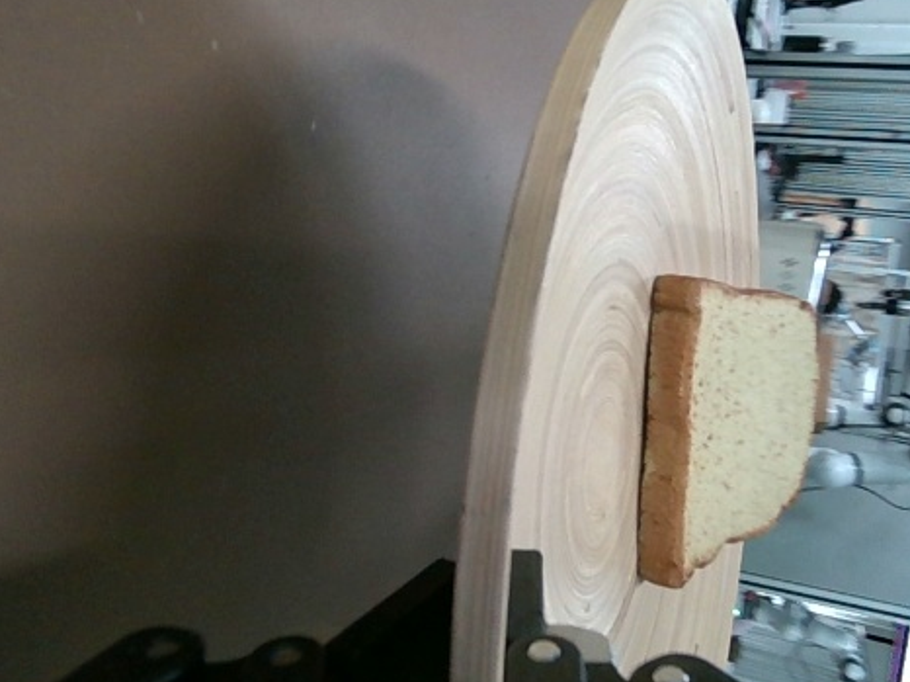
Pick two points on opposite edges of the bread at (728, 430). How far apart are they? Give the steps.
Actual size: about 7.9 cm
Edges: (722, 547), (737, 289)
Size in the image = sqrt((737 - 722)^2 + (547 - 289)^2) = 258 px
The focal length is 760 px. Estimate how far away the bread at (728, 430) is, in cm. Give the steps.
Distance = focal length * actual size / size in the image = 760 * 7.9 / 258 = 23.3 cm
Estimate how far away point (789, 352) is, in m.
0.247
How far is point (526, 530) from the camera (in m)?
0.163
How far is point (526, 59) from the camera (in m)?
0.409
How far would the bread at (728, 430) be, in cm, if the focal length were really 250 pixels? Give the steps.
Distance = focal length * actual size / size in the image = 250 * 7.9 / 258 = 7.7 cm
